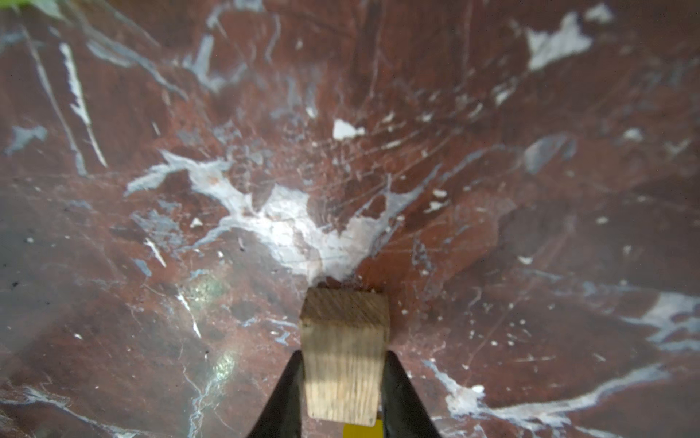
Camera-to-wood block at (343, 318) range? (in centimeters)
8.1
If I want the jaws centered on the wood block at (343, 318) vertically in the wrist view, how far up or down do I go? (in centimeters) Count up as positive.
2.5
